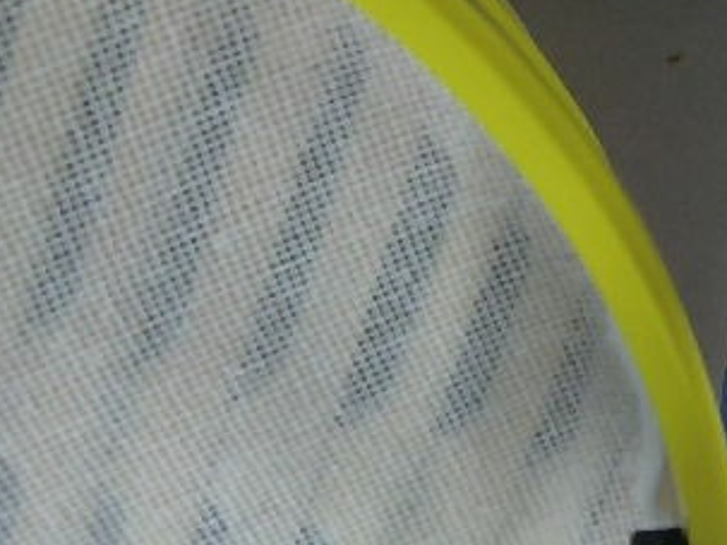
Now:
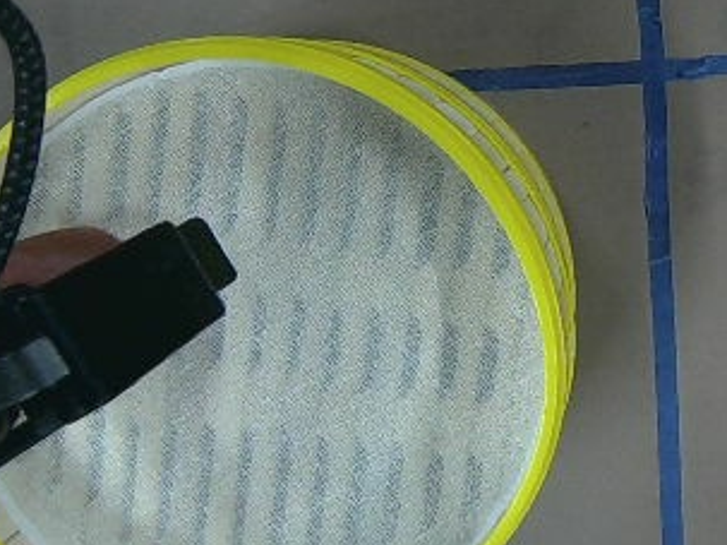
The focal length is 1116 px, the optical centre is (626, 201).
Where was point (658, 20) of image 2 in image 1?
out of view
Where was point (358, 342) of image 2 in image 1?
out of view
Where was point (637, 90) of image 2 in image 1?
out of view
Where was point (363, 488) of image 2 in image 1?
out of view
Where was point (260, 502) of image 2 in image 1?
out of view
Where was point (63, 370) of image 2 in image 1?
moved
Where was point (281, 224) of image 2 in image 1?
out of view
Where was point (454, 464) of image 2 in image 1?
out of view
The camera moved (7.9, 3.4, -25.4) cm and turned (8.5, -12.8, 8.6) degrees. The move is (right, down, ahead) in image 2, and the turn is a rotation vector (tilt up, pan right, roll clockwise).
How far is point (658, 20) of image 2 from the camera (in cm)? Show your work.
Same point in image 1: out of view, so can't triangulate
Estimated depth ~ 48.4 cm
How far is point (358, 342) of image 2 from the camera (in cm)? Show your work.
Same point in image 1: out of view, so can't triangulate
Estimated depth ~ 41.5 cm
